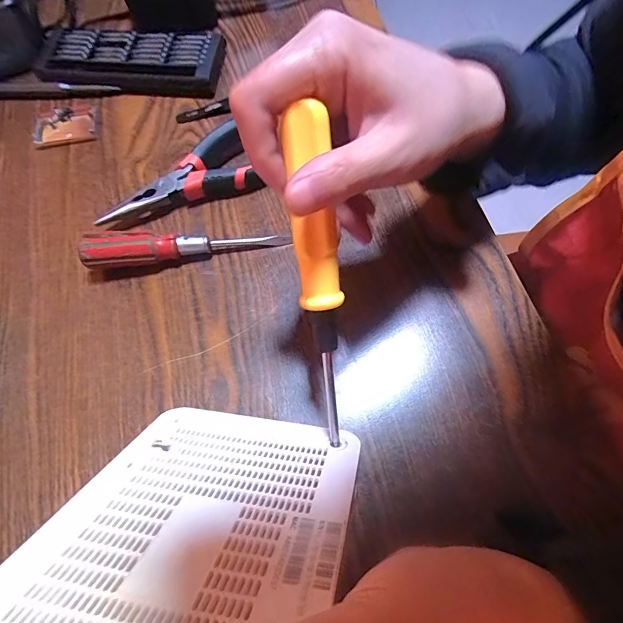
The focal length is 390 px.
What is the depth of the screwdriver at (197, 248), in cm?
27.5
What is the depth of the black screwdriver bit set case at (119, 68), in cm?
35.7
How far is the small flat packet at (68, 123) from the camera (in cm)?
34.6
